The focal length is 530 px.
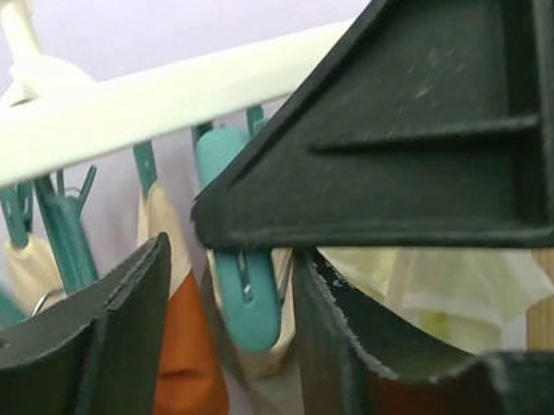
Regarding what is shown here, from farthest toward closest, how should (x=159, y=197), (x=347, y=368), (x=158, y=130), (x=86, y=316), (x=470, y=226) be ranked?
(x=159, y=197)
(x=158, y=130)
(x=470, y=226)
(x=86, y=316)
(x=347, y=368)

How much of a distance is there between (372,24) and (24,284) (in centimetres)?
41.7

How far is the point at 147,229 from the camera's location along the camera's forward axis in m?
0.451

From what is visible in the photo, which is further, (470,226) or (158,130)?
(158,130)

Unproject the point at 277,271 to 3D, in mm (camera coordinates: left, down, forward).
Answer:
(0, 17, 140)

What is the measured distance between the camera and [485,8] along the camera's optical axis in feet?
0.353

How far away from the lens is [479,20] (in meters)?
0.108

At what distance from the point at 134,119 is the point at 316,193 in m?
0.049

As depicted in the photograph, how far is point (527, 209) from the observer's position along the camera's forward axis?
10.5 cm

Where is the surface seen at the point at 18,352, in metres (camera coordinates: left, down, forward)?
(0.035, 0.020, 0.070)

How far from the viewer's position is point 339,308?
0.095 metres

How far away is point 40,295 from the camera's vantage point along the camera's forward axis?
1.424 ft

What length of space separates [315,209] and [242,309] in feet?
0.108

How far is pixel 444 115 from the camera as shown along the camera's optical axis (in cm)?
11.1

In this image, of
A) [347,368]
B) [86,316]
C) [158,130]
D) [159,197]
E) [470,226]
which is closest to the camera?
[347,368]

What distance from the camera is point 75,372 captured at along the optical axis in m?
0.069

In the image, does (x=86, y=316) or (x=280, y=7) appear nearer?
(x=86, y=316)

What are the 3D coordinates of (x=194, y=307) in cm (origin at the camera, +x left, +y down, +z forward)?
(7.6, 9.2, 48.3)

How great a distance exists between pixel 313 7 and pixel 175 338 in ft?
1.076

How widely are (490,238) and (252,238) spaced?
0.168 feet

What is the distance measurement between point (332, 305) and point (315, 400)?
16 millimetres

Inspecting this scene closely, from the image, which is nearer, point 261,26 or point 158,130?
point 158,130

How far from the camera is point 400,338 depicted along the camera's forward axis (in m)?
0.082
